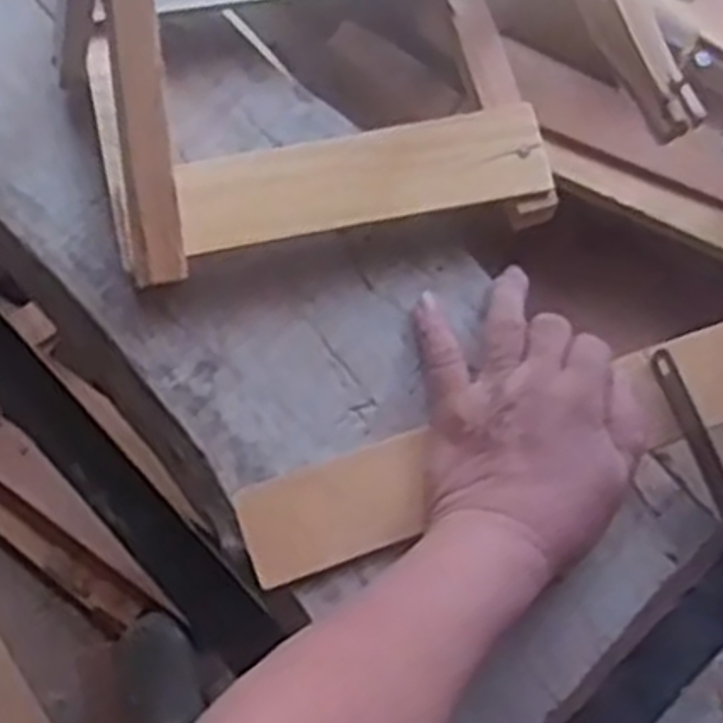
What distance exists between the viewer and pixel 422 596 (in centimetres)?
43.0

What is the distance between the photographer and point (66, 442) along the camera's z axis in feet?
2.028

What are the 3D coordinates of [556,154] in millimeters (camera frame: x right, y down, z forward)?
(103, -110, 605)

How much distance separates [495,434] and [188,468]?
14.7 centimetres

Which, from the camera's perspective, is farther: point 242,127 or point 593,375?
point 242,127

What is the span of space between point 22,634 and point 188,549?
72.2 cm

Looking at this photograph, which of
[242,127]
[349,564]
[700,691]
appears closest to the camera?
[349,564]

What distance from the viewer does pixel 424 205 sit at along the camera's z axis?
55.5 cm

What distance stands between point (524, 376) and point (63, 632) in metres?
0.880

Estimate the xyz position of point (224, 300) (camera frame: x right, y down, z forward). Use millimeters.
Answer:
(-67, -30, 568)

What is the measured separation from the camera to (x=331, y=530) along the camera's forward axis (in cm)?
52.9

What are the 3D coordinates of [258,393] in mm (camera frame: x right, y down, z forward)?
(-49, 15, 551)

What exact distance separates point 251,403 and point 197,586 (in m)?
0.120

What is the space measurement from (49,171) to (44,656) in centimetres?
81.0

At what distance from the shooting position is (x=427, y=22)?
0.610 m

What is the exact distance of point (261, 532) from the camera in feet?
1.735

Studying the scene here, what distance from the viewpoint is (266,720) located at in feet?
1.131

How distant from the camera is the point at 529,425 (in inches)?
20.23

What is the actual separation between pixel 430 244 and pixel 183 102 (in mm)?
148

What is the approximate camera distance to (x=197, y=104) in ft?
1.941

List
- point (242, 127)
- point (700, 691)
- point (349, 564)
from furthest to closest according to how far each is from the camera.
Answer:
point (700, 691), point (242, 127), point (349, 564)

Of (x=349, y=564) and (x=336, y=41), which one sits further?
(x=336, y=41)
